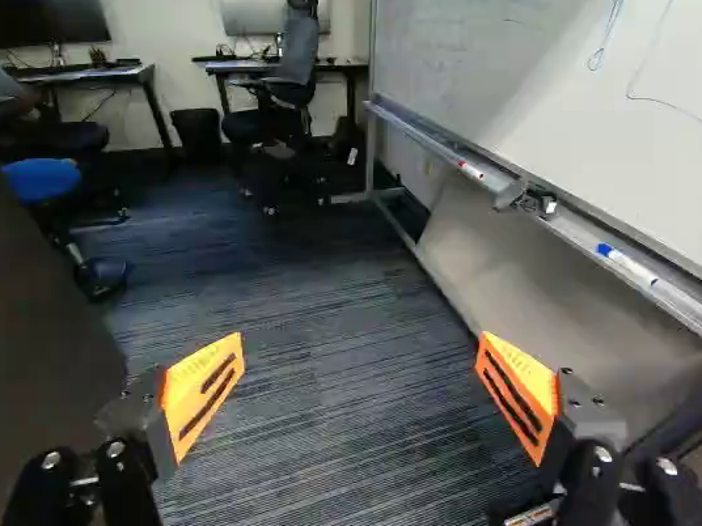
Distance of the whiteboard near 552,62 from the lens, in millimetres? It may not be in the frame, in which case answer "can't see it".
713
